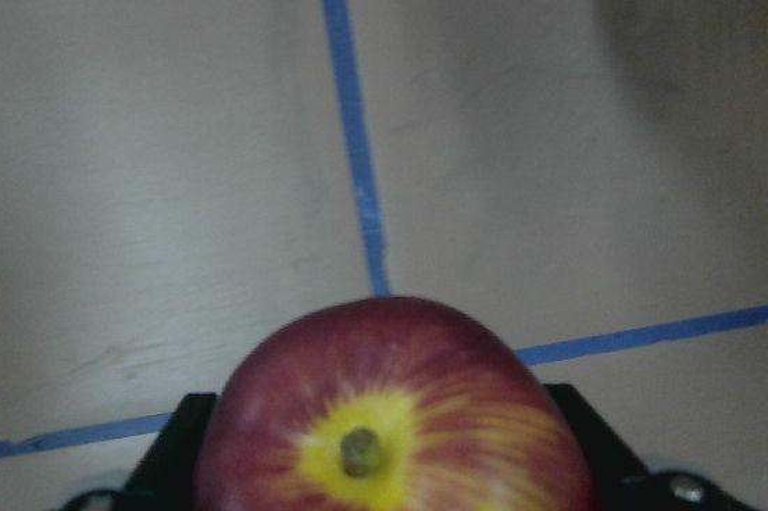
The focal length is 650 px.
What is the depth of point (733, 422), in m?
0.313
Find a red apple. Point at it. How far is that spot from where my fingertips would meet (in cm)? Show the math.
Where the fingertips would meet: pixel (373, 410), depth ≈ 16.0 cm
Red apple: pixel (381, 403), depth ≈ 12.4 cm
Forward = object depth - fingertip depth = 12.4 - 16.0 = -3.6 cm
Right of the fingertips ≈ -0.1 cm
Down from the fingertips ≈ -1.4 cm
Distance = √(forward² + right² + down²) = √((-3.6)² + (-0.1)² + (-1.4)²) = 3.9 cm
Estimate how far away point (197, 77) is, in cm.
25.8
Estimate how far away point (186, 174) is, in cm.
27.0
